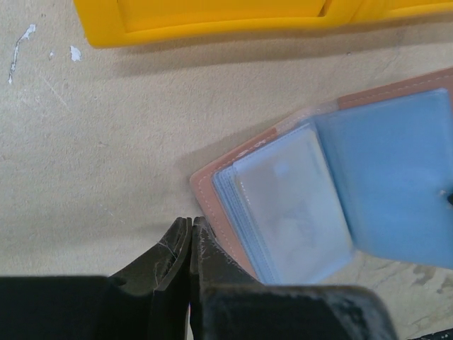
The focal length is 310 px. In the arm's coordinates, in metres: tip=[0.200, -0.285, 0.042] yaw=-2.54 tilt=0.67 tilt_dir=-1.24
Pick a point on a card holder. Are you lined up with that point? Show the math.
Card holder: at (444, 90)
Spot straight below the gripper: (183, 205)
Error right in the image ≈ 0.108 m
Error up in the image ≈ 0.064 m
Image right, in the arm's axes = (cos(yaw), sin(yaw)) = (cos(-2.54), sin(-2.54)) = (-0.824, -0.566)
Image up, in the arm's axes = (-sin(yaw), cos(yaw)) = (0.566, -0.824)
Move = error right * image right + error up * image up = 0.108 * (-0.824, -0.566) + 0.064 * (0.566, -0.824) = (-0.053, -0.114) m
Goal = tip + move = (0.200, -0.285) + (-0.053, -0.114) = (0.147, -0.399) m
Distance to move = sqrt((-0.053)^2 + (-0.114)^2) = 0.126 m
Lined up (within 0.02 m)? 0.126 >= 0.02, so no
